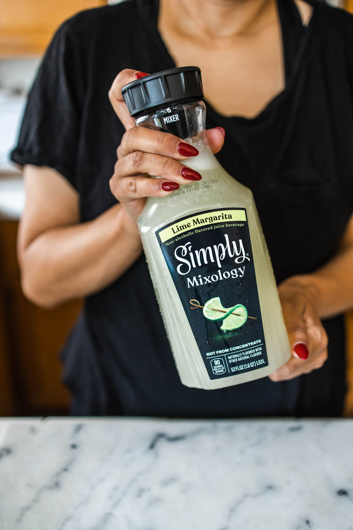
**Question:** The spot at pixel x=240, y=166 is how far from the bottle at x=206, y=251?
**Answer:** 19.8 cm.

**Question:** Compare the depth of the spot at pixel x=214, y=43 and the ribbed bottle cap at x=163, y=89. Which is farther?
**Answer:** The spot at pixel x=214, y=43.

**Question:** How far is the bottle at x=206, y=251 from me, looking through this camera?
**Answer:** 52.6 cm.

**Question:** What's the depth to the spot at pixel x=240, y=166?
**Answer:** 69.6 cm.

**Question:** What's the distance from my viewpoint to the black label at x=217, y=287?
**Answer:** 53.3 cm.

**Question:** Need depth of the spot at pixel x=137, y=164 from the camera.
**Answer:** 52.2 cm.

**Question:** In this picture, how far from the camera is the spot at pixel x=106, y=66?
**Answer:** 68.0 cm.

